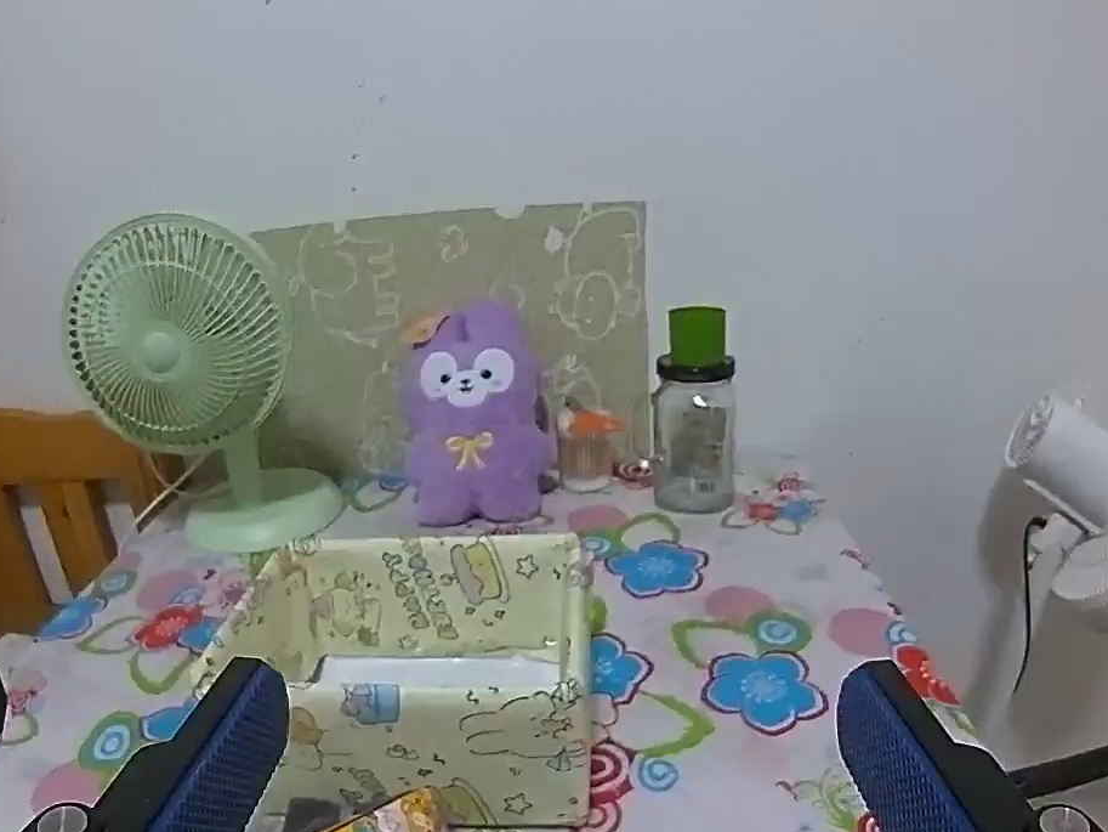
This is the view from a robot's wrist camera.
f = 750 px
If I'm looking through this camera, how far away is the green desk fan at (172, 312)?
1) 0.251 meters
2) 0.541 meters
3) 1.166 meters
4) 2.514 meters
2) 0.541 meters
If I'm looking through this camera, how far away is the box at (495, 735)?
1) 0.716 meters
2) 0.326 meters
2) 0.326 meters
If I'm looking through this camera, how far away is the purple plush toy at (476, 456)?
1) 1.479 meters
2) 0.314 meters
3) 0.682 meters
3) 0.682 meters
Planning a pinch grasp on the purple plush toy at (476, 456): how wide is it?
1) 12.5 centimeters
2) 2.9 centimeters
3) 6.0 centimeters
1) 12.5 centimeters
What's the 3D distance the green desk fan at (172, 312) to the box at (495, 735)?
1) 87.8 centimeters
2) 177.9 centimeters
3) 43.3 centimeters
3) 43.3 centimeters
